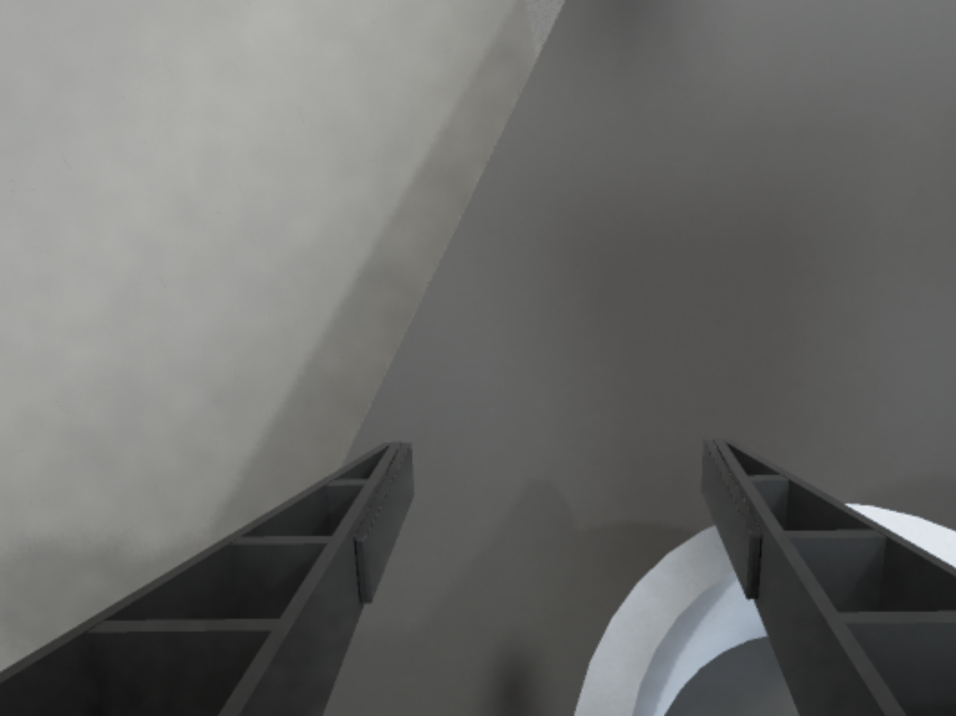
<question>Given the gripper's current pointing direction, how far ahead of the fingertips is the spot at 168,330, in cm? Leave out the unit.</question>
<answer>33.9</answer>
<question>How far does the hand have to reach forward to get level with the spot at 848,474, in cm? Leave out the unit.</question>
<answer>4.4</answer>
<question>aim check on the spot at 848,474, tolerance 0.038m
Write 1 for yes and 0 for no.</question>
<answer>0</answer>
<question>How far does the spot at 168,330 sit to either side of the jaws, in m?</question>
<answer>0.270 to the left</answer>
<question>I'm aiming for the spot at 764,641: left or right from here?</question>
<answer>right</answer>
